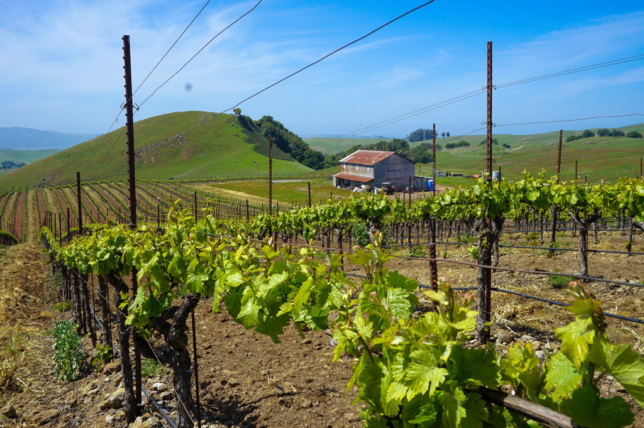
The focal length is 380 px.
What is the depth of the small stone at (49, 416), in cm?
562.9
